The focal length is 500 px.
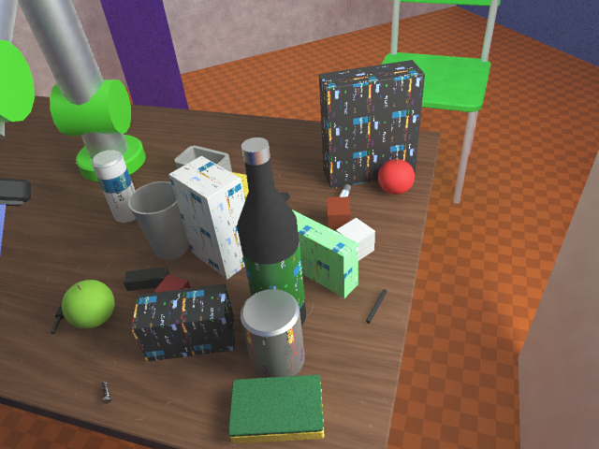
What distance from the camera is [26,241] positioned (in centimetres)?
91.6

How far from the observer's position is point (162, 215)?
77.6cm

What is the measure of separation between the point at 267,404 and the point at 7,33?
61.5 centimetres

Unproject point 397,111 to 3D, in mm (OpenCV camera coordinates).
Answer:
(175, -201, 885)

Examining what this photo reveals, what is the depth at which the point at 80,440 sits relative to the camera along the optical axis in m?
1.436

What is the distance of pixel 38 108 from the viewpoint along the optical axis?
52.02 inches

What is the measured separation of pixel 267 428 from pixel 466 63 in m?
1.879

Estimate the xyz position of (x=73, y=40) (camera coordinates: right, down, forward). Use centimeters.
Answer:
(-39.8, -32.4, 87.3)

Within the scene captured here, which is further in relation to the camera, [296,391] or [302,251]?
[302,251]

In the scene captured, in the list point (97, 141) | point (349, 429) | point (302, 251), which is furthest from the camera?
point (97, 141)

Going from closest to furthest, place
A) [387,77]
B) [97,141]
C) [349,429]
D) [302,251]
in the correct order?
1. [349,429]
2. [302,251]
3. [387,77]
4. [97,141]

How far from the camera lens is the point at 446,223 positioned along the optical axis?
201.4 cm

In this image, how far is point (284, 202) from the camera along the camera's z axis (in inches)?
23.69

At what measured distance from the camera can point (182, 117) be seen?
4.034 ft

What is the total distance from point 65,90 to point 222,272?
18.62 inches

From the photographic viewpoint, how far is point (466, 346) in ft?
5.171

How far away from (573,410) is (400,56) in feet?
5.331

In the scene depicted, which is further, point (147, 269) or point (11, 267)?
point (11, 267)

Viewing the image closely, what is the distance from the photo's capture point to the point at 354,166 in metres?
0.944

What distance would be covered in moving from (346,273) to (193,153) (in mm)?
476

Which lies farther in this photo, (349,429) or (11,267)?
(11,267)

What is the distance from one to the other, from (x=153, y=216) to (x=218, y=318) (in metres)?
0.217

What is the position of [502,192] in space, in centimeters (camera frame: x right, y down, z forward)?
(87.3, -13.9, 213.5)
